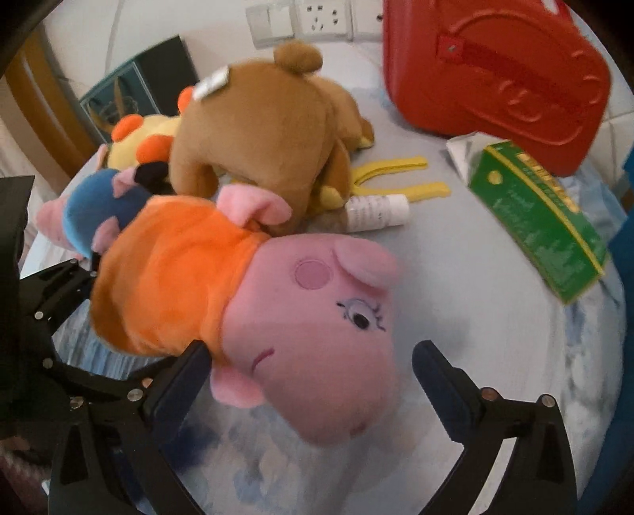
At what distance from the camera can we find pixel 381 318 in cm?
10.1

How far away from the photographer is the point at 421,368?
9.5 cm

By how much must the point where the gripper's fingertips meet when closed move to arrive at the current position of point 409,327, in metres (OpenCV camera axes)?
(0.063, 0.001, 0.021)

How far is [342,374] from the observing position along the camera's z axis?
85 millimetres

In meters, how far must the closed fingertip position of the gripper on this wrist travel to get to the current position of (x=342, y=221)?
0.089

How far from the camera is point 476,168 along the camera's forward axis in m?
0.180

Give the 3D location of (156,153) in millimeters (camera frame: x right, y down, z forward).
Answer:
(-143, -108, 173)

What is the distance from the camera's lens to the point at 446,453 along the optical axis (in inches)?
4.21

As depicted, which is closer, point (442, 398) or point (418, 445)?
point (442, 398)

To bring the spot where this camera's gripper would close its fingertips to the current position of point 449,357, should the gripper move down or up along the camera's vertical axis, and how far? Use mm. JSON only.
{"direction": "down", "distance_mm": 21}

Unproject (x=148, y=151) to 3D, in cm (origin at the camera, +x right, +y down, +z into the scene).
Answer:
(-15.2, -11.0, 16.9)

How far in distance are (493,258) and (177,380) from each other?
0.224 m

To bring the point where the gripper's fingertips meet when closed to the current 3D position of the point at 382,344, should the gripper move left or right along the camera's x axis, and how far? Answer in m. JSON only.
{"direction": "right", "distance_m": 0.028}

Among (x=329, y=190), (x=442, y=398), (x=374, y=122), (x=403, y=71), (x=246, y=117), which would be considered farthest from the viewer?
(x=374, y=122)

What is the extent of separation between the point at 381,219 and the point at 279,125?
0.102 m

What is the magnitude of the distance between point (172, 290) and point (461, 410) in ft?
0.427

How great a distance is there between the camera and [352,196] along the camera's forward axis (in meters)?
0.193

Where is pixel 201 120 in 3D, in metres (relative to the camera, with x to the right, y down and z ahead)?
(-0.058, -0.079, 0.101)

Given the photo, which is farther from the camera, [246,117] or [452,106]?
[452,106]

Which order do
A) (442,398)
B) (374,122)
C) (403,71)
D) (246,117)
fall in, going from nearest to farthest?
(442,398), (246,117), (403,71), (374,122)

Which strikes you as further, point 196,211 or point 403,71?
point 403,71

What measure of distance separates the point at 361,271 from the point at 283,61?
115 mm

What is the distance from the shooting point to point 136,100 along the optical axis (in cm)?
26.8

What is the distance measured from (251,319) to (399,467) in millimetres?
131

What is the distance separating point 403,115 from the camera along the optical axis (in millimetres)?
224

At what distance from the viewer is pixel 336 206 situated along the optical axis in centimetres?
16.3

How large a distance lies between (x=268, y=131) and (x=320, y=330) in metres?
0.096
